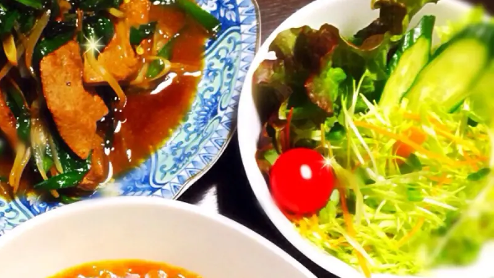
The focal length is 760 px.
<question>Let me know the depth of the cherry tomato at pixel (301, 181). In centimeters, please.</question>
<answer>29 cm</answer>
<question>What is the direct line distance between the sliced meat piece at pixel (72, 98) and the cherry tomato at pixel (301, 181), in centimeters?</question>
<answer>10 cm</answer>
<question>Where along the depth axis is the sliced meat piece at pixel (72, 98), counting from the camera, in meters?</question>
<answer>0.31 m</answer>
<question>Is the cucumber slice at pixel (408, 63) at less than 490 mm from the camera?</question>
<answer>yes</answer>
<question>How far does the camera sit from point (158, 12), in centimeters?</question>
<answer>35 cm</answer>
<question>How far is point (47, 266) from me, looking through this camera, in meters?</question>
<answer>0.30 m</answer>
